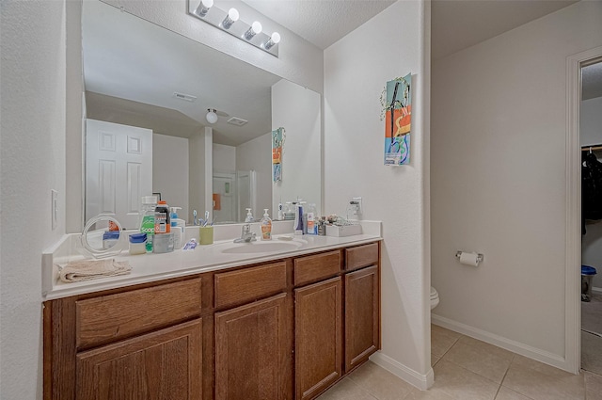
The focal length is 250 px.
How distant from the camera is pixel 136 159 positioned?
1379 mm

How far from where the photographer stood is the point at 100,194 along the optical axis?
125cm

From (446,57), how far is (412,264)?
6.61 ft

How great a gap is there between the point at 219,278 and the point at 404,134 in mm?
1391

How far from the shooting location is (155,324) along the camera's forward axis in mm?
858

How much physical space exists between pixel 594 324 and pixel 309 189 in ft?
9.35

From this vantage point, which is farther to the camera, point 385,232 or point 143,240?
point 385,232

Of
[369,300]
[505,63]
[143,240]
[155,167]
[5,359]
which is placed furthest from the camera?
[505,63]

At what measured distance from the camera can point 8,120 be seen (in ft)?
1.49

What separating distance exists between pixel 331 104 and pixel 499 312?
86.2 inches

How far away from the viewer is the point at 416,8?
1.60 metres

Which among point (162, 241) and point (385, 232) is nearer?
point (162, 241)

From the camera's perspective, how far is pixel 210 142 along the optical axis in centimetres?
166

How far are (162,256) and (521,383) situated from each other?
2.25m

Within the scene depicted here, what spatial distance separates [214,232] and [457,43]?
2515 mm

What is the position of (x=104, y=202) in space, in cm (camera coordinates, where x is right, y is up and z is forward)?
(-99, -1, 126)

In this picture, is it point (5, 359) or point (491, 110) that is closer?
point (5, 359)

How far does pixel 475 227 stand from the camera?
2168 millimetres

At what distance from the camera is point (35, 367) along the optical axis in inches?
23.4

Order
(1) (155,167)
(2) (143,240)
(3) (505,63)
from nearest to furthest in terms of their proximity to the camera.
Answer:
(2) (143,240) → (1) (155,167) → (3) (505,63)

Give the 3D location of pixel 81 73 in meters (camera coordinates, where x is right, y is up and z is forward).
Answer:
(-1.06, 0.61, 1.21)

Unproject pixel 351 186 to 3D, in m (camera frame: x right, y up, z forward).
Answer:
(0.40, 0.11, 2.01)

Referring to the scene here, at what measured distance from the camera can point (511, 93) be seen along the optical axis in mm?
1990
